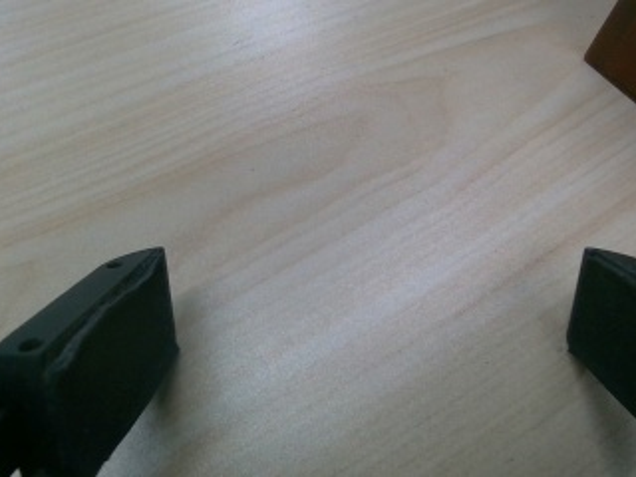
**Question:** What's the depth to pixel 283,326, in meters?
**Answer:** ~0.102 meters

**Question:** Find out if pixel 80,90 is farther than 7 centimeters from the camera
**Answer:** Yep

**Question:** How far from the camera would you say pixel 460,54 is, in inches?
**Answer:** ~5.6 inches

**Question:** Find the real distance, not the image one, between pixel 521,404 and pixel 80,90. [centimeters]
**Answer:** ~15.3 centimeters

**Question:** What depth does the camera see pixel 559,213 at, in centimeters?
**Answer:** ~11.3 centimeters

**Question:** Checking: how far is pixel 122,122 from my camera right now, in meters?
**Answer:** ~0.131 meters

